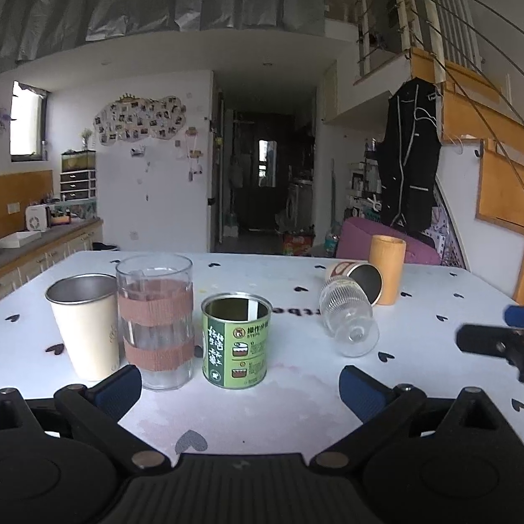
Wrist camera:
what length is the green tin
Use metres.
0.105 m
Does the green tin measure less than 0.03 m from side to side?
no
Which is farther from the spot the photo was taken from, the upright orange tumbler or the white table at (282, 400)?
the upright orange tumbler
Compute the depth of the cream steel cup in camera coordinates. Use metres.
0.279 m
